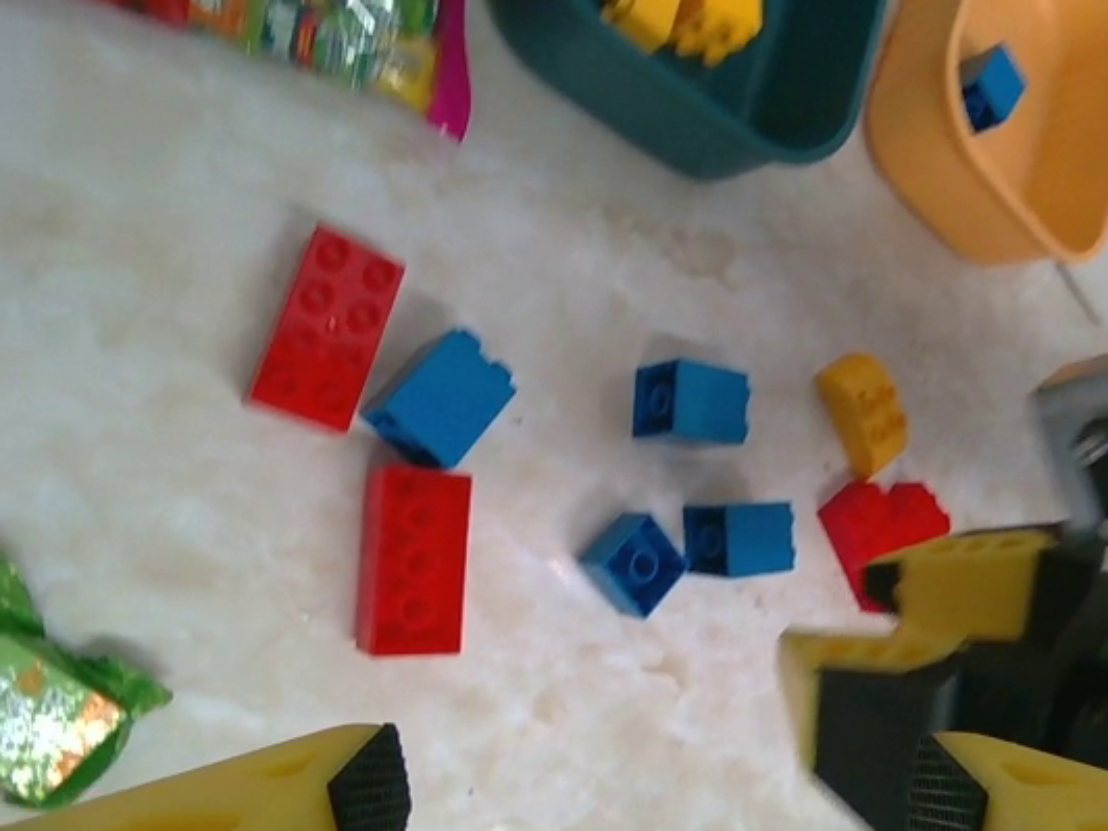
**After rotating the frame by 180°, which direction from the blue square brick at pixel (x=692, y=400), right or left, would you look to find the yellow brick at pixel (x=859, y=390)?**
left

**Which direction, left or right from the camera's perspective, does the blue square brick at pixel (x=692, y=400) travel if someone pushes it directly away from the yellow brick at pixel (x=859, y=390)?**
left

